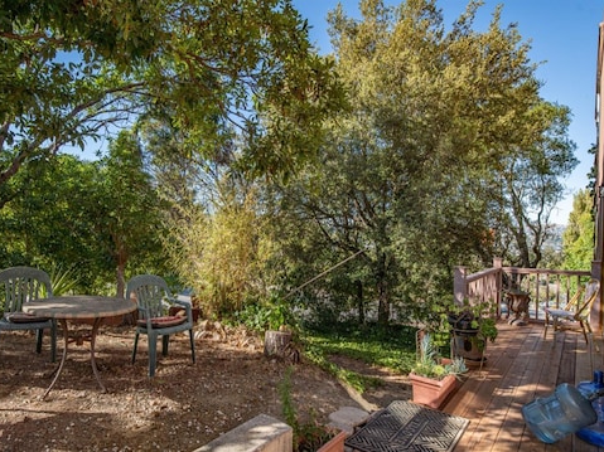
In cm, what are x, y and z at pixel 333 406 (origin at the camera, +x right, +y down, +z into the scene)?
(28, 163, 388)

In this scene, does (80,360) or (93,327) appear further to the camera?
(80,360)

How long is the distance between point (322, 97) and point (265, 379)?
2.73m

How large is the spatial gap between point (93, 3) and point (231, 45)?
4.93 feet

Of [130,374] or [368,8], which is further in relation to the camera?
[368,8]

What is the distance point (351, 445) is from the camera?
9.72 feet

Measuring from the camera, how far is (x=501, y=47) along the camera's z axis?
12429 millimetres

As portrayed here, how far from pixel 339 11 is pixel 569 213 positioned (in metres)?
10.4

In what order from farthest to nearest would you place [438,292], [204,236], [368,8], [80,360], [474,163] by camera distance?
[368,8], [474,163], [438,292], [204,236], [80,360]

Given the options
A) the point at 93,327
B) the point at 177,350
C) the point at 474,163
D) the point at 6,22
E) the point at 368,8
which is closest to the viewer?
the point at 6,22

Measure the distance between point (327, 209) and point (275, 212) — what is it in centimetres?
112

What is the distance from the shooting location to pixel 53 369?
3551 millimetres

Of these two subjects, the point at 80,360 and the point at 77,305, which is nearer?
the point at 77,305

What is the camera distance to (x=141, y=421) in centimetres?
282

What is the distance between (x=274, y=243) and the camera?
27.5ft

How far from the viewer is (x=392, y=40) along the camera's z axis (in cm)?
1125

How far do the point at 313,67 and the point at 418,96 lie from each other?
534 cm

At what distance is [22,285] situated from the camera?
3915 millimetres

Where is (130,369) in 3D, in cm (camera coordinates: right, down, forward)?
(-157, 131, 375)

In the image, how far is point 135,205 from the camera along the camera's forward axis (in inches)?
277

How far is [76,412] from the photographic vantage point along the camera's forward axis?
2807 millimetres

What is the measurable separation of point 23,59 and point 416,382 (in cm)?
444

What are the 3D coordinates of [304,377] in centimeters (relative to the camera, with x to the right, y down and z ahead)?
(2, 157, 441)
